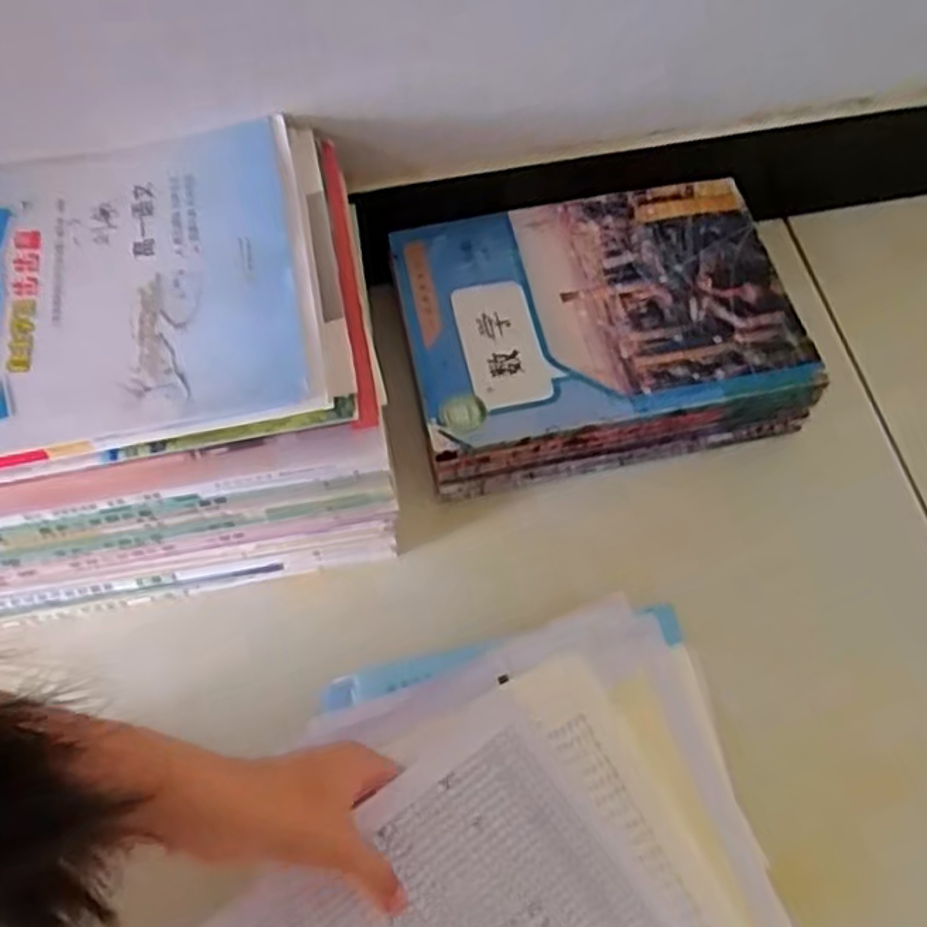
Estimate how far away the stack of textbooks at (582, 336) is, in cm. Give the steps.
Edge pixels: (414, 378), (792, 302)
Real size ≈ 27.0 cm
Size in the image = √((792 − 414)² + (378 − 302)²) = 386 px
Focal length ≈ 860 px
Depth = focal length × real size ÷ size in the image = 860 × 27.0 ÷ 386 = 60.2 cm
